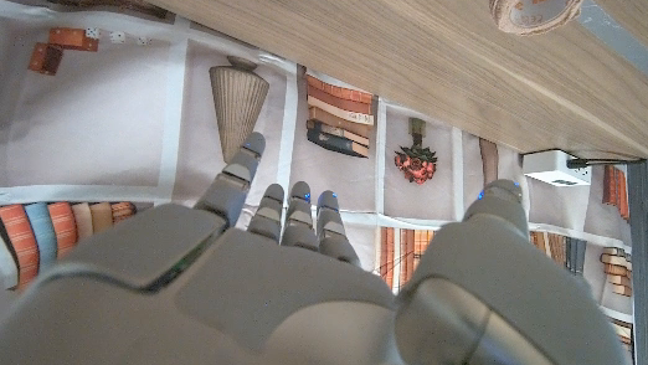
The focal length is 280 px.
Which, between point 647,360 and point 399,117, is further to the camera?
point 647,360

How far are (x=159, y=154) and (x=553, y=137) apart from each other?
675 millimetres

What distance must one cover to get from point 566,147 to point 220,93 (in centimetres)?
66.3

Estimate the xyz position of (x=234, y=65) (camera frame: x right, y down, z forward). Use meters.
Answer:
(-0.121, -0.147, 0.381)

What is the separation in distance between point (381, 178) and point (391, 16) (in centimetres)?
23.6

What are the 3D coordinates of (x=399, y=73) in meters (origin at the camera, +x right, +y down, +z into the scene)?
(0.113, -0.150, 0.410)

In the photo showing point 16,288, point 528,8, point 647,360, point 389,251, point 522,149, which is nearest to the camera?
point 528,8

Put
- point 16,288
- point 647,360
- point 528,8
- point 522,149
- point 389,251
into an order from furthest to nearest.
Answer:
point 647,360 > point 522,149 > point 389,251 > point 16,288 > point 528,8

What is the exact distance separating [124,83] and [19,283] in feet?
0.751

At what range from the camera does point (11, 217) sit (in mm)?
308

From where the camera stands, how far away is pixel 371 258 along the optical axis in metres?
0.448

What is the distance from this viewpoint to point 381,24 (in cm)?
32.2

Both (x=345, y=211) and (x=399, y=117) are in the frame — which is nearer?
(x=345, y=211)

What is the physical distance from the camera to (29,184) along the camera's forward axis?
0.310m

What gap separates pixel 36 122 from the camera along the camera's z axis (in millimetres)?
309

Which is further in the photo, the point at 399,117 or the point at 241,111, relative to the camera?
the point at 399,117

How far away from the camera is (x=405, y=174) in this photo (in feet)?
1.625

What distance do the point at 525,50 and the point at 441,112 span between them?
0.185 m

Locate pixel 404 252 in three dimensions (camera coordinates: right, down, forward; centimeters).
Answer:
(14.1, 11.3, 47.6)

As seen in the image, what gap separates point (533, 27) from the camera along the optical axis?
0.189 m

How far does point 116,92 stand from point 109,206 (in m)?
0.125

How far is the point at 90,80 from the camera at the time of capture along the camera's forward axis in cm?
32.9

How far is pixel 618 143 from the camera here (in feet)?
1.635
